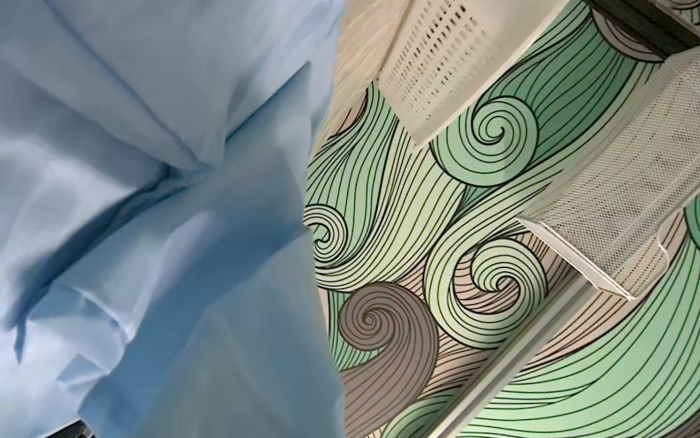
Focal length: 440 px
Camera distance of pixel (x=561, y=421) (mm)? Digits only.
774
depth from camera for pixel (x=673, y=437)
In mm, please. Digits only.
782
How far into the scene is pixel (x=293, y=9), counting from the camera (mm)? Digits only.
125
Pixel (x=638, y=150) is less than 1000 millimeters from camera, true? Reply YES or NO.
YES.
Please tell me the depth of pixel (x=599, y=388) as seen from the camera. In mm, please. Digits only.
775
